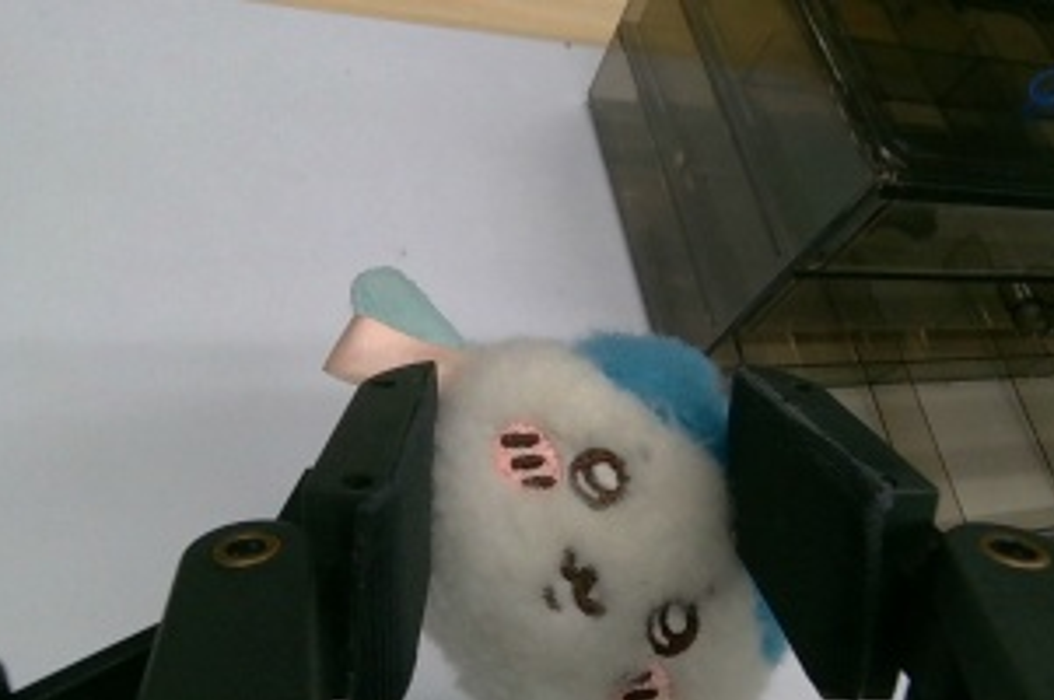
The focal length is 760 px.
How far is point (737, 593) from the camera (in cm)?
8.9
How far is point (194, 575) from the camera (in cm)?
6.6
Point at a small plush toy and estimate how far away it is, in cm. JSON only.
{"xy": [600, 628], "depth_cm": 8.3}
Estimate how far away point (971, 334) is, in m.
0.253
